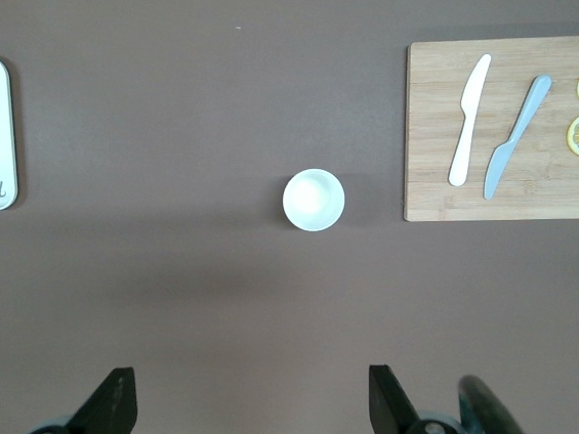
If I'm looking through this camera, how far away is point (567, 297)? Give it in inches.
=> 23.1 inches
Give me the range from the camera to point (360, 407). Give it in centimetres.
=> 61.3 centimetres
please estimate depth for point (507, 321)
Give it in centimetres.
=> 59.3 centimetres
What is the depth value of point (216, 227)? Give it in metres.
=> 0.579 metres
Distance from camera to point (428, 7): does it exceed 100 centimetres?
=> Nope
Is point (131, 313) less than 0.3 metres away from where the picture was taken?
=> Nope
